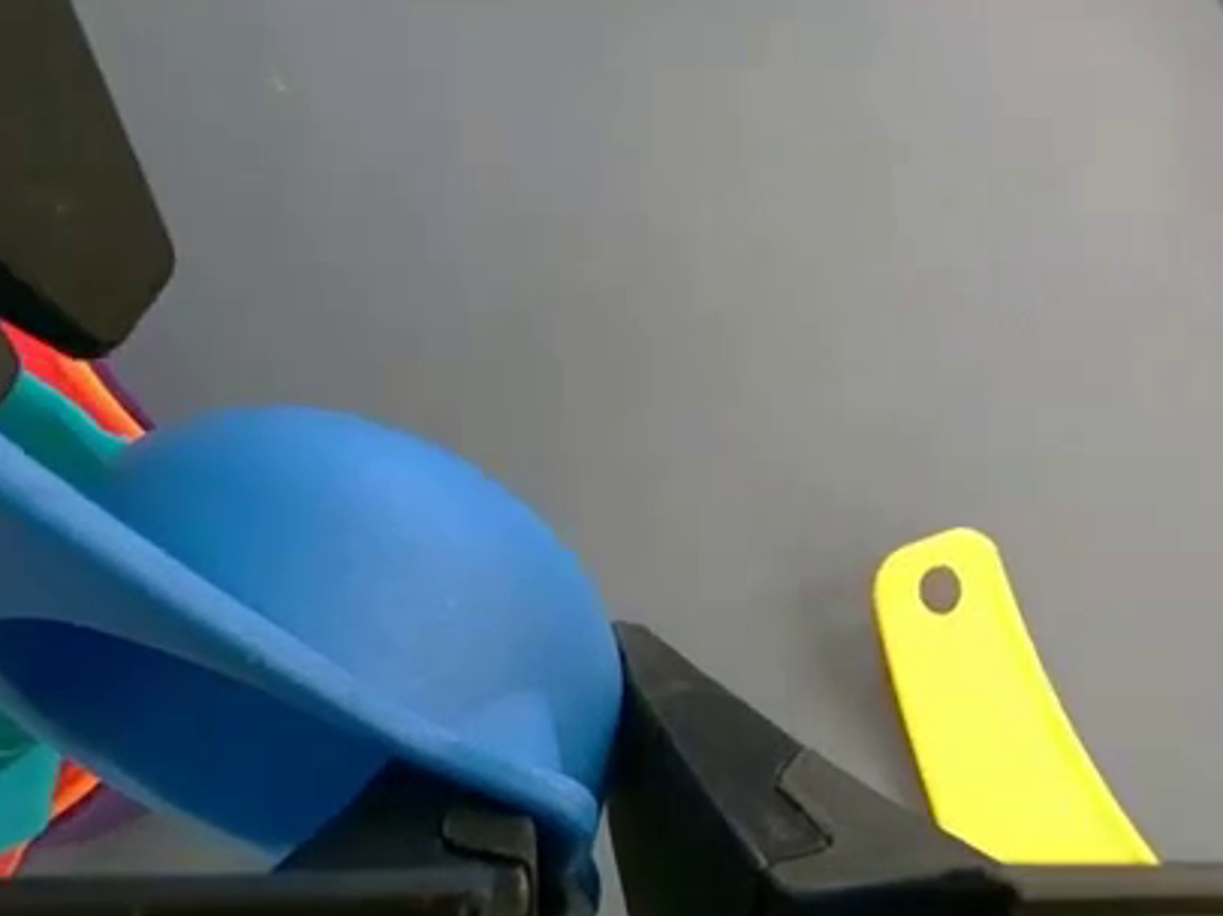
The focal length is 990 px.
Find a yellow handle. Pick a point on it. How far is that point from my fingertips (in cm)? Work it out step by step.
Where the fingertips would meet: at (593, 678), depth ≈ 10.9 cm
Yellow handle: at (989, 697), depth ≈ 20.0 cm
Ahead = object depth − fingertip depth = 20.0 − 10.9 = 9.1 cm
Right of the fingertips ≈ 9.0 cm
Down from the fingertips ≈ 2.0 cm
Straight-line distance = √(ahead² + right² + down²) = √(9.1² + 9.0² + 2.0²) = 13.0 cm
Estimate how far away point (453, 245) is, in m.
0.240
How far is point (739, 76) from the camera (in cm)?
25.8
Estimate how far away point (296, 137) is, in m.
0.249
